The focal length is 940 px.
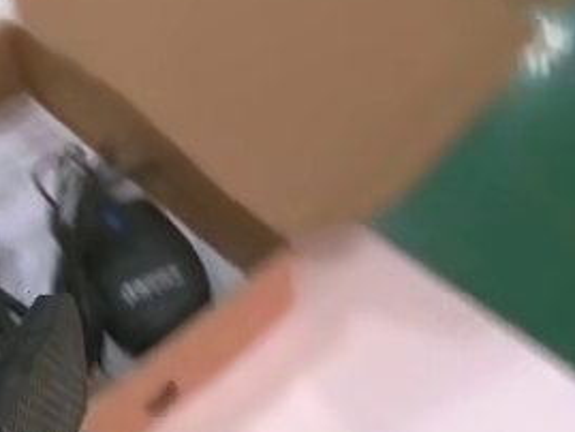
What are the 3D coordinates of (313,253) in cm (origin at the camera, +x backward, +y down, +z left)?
(-49.3, 2.0, -1.4)

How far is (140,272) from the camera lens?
0.449m

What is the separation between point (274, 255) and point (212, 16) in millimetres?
147

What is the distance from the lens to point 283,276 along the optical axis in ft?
1.461

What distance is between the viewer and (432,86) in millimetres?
465

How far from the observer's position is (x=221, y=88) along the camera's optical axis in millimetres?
488

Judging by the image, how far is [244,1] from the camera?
50.8 centimetres

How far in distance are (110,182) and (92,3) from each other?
0.102 meters

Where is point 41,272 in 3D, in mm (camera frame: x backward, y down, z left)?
(-488, 30, 127)

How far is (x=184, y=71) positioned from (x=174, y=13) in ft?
0.125

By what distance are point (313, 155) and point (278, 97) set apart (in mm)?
39

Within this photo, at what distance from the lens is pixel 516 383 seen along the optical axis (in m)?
0.444

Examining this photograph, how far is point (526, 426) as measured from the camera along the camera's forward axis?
0.431 m

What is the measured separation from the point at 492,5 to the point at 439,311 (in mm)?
158

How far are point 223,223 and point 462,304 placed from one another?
12.9 cm

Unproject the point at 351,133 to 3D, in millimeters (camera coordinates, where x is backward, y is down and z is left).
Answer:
(-461, -40, -32)

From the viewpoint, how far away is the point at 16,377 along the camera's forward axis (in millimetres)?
124

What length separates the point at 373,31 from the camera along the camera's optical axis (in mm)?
484
